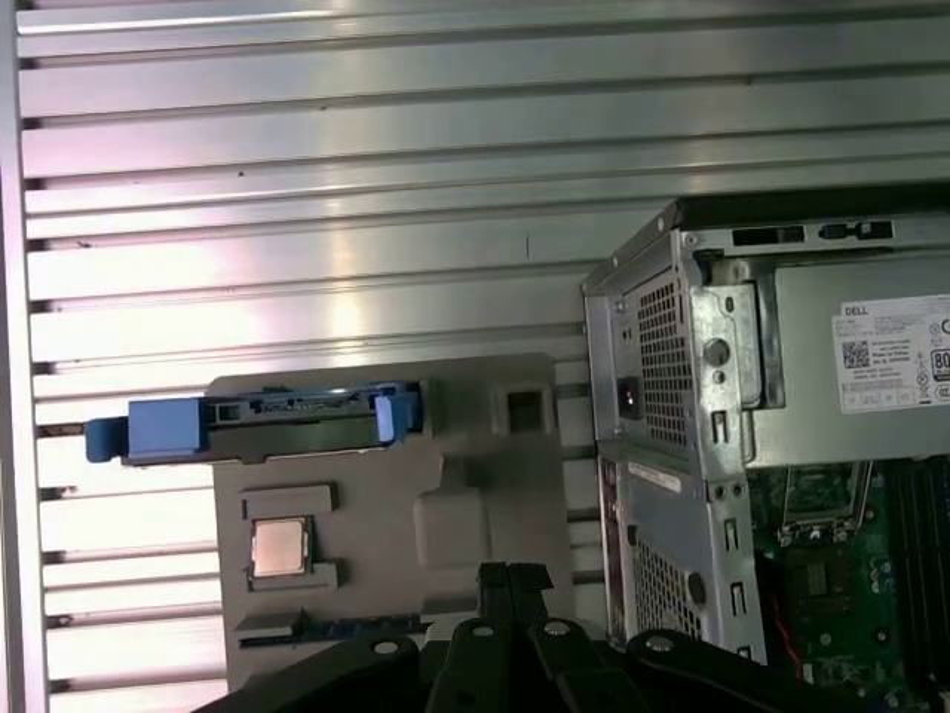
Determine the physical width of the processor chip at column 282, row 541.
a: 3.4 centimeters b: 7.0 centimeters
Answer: a
